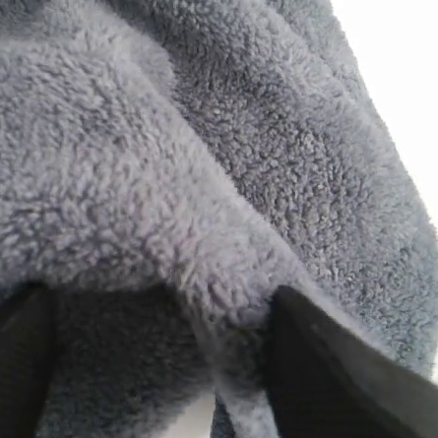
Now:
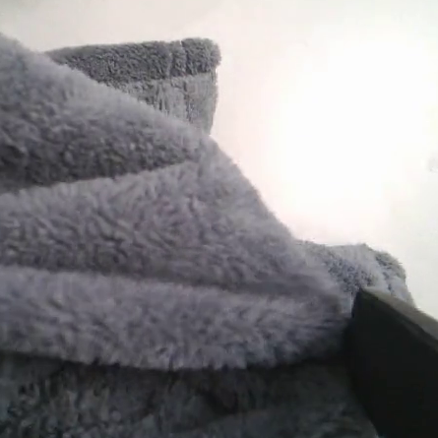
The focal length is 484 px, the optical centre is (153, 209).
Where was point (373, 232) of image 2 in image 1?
out of view
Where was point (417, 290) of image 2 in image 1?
out of view
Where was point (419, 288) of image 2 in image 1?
out of view
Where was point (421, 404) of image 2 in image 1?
on the gripper
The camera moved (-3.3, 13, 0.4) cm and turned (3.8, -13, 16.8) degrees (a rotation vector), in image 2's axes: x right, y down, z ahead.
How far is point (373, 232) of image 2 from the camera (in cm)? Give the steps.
Match in image 1: out of view, so can't triangulate
Depth ~ 22.0 cm
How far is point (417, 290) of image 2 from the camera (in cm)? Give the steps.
Match in image 1: out of view, so can't triangulate
Depth ~ 22.1 cm
